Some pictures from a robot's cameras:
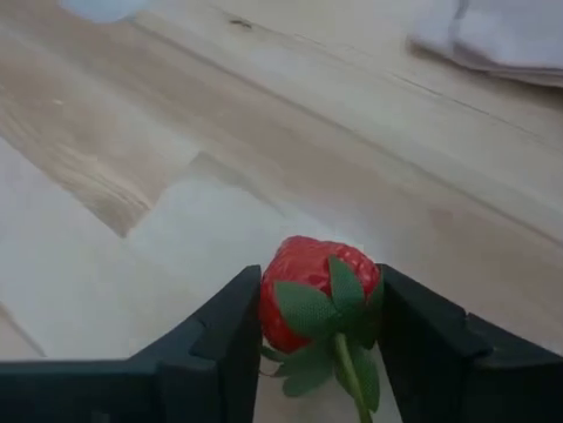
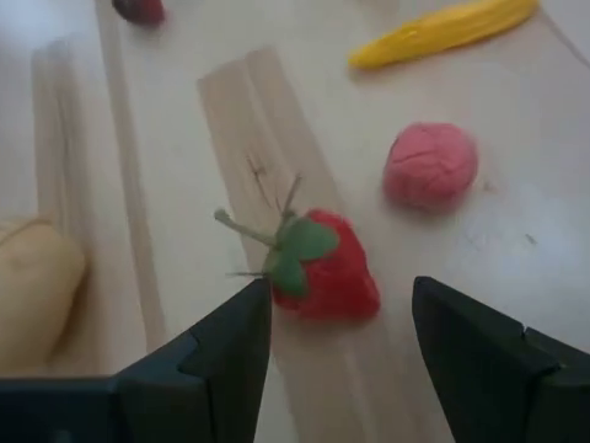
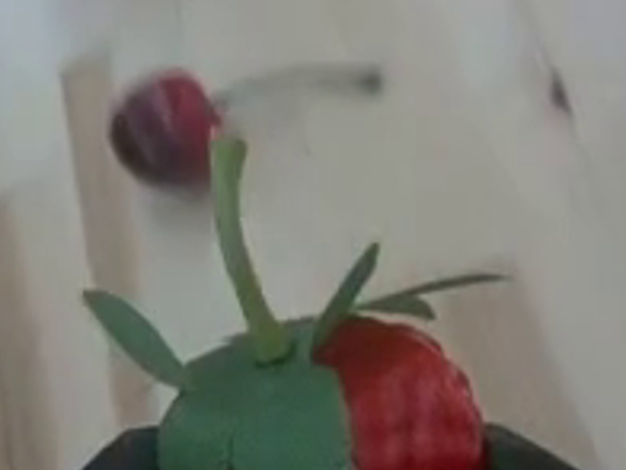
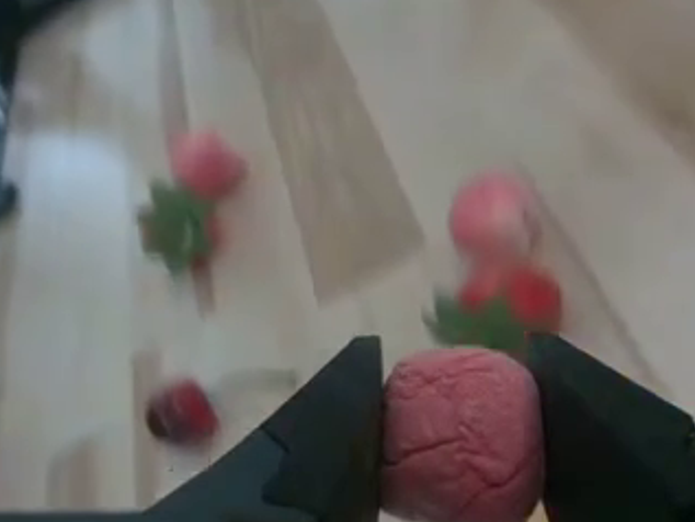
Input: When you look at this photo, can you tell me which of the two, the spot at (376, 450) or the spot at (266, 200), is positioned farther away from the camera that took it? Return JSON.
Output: {"answer": "spot at (266, 200)"}
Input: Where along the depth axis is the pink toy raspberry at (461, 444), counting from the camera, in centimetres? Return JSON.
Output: {"answer_cm": 9.1}
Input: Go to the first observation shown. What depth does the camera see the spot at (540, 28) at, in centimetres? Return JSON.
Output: {"answer_cm": 13.0}
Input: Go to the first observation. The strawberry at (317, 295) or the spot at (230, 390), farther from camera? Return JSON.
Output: {"answer": "strawberry at (317, 295)"}
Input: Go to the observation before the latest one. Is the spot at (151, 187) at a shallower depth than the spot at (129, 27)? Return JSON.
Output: {"answer": true}
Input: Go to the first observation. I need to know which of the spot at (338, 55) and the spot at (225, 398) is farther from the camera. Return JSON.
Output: {"answer": "spot at (338, 55)"}
